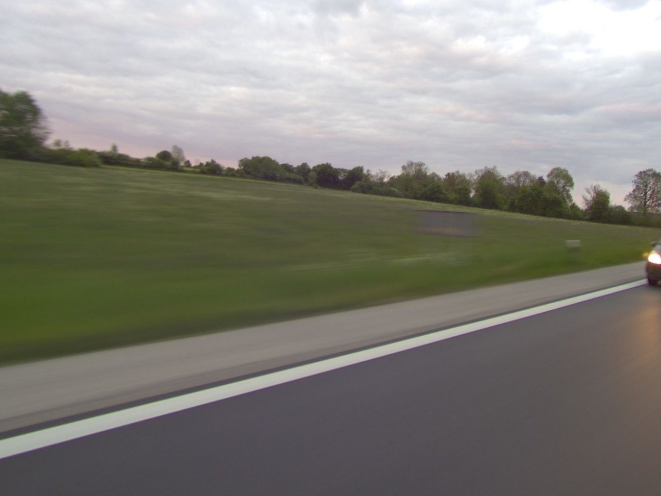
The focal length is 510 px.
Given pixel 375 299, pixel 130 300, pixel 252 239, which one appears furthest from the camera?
pixel 252 239

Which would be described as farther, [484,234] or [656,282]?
[484,234]

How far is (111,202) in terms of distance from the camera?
113 ft

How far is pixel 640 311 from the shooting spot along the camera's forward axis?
29.8 ft

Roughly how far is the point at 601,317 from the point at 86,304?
799 cm

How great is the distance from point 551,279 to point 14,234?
1800 cm

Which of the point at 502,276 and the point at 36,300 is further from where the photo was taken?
the point at 502,276

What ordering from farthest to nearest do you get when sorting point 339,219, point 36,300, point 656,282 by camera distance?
point 339,219
point 656,282
point 36,300

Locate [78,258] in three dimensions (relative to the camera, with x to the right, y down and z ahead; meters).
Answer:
(-7.24, 0.29, 14.20)

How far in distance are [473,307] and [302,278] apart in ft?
11.3

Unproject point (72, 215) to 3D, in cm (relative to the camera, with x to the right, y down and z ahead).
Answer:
(-1316, -157, 2510)

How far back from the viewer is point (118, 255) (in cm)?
1633

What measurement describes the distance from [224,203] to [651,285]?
114ft

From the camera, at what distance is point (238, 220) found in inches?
1209

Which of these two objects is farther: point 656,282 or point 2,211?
point 2,211

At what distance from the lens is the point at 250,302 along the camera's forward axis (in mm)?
8978

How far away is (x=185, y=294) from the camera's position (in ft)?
26.8

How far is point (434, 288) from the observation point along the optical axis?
37.0ft

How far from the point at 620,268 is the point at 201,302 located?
15.2 metres

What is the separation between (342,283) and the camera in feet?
36.2

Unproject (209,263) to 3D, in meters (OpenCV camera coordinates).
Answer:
(-3.74, 0.44, 15.52)

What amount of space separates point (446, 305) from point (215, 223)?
844 inches

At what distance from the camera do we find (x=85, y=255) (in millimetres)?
15357
